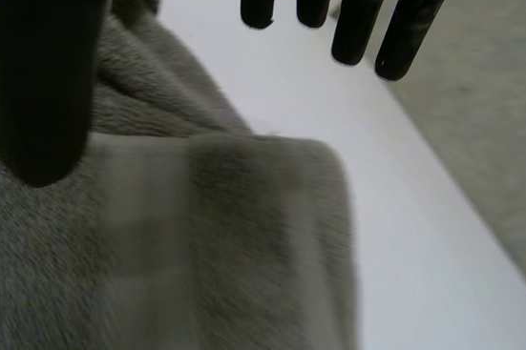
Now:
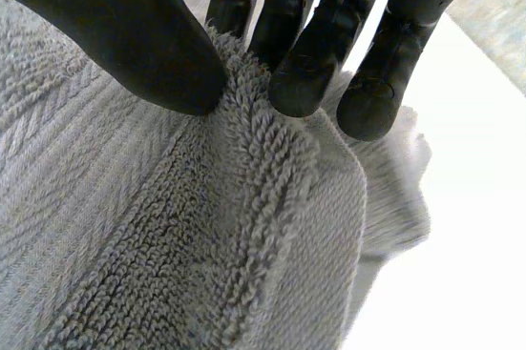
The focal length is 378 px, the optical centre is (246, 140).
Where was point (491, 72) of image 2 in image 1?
out of view
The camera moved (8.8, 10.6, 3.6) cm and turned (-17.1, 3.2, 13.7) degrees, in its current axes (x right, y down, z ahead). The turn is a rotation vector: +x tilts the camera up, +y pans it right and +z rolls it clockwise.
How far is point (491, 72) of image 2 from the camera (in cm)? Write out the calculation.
Match in image 1: out of view, so can't triangulate
Estimated depth ≈ 43.6 cm
